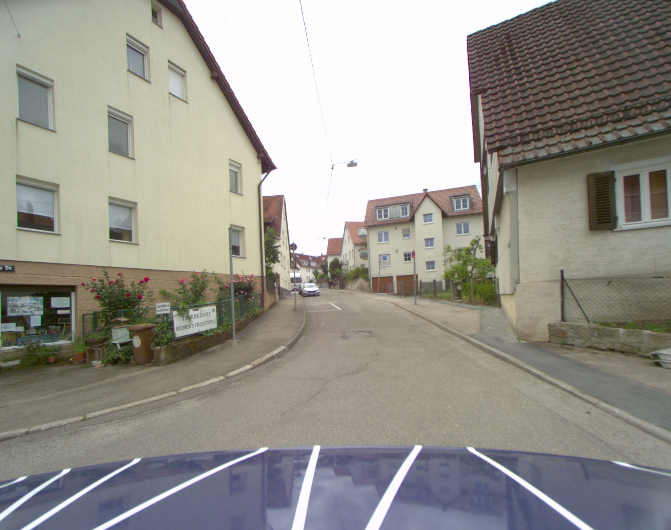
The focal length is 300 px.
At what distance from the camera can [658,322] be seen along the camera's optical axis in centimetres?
556

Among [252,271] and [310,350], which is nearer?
[310,350]

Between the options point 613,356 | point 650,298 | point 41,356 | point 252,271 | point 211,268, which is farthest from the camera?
point 252,271

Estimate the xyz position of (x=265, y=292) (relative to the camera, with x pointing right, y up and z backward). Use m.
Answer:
(-3.58, -1.42, -14.90)

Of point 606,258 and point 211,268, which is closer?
point 606,258

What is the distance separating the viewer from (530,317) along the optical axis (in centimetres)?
648

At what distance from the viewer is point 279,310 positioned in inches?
650

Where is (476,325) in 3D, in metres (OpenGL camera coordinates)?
(4.20, -1.86, -9.20)

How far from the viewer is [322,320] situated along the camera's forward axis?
1307cm

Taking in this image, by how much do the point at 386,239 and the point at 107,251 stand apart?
30.7 meters

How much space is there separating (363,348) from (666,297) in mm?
5630

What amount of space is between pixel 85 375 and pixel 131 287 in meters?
4.03

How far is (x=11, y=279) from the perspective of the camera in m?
7.31

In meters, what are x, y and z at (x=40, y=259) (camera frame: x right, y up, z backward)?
(-8.17, 0.17, -7.83)

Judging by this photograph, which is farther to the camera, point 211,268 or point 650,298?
point 211,268

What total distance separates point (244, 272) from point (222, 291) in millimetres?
3242

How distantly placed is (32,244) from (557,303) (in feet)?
42.1

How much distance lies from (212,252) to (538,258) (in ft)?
36.7

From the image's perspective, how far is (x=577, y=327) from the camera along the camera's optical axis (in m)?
6.05

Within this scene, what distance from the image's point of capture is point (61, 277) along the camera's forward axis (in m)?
8.18

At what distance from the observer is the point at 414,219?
35750mm

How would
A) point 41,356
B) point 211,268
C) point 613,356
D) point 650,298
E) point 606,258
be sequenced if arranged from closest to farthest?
point 613,356
point 650,298
point 606,258
point 41,356
point 211,268

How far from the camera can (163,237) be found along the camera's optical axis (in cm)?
1089
